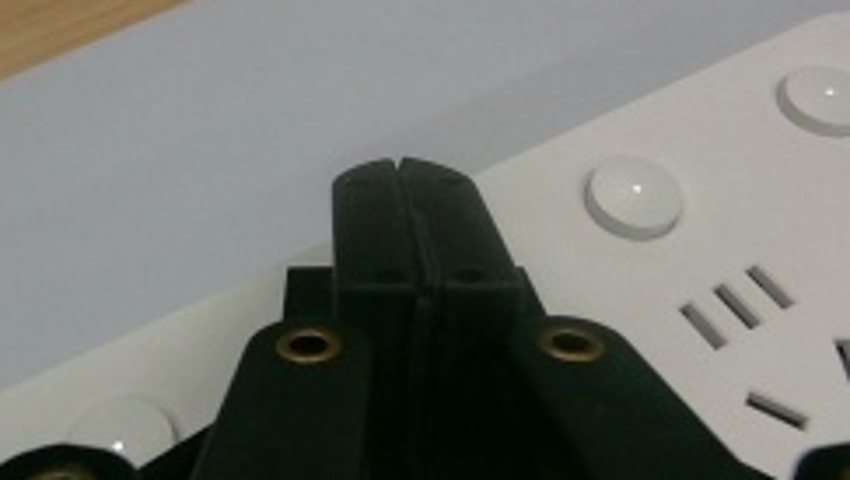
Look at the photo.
- Can you tell how far the round white button at (631,194) is from the camera? Round it. Reply in plain English.
- The round white button at (631,194) sits 5 inches from the camera.
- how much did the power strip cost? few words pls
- Can't tell from a photo
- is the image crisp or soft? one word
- Soft
- I'd like the distance from the camera to the power strip at (830,278). Round it. Reply in plain English.
- The camera sees the power strip at (830,278) at a depth of 4 inches.
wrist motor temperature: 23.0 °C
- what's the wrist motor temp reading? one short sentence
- The wrist motor reads 23.0 °C.
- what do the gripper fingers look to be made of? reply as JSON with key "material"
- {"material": "black plastic"}
